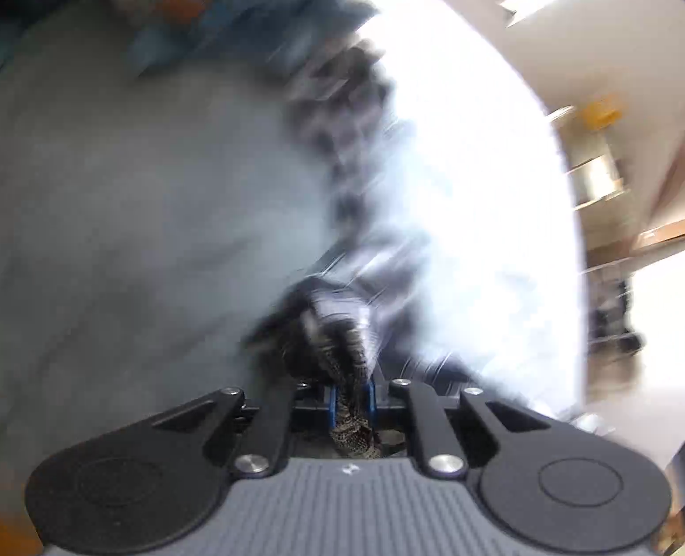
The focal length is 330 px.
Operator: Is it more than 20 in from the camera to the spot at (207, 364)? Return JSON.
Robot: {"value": false}
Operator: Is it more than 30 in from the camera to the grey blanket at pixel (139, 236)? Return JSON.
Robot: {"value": false}
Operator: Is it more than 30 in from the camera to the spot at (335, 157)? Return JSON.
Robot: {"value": false}
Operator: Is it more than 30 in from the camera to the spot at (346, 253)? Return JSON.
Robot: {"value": false}
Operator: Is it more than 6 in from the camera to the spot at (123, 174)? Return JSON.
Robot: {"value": true}
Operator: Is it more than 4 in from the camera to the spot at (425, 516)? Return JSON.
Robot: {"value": false}
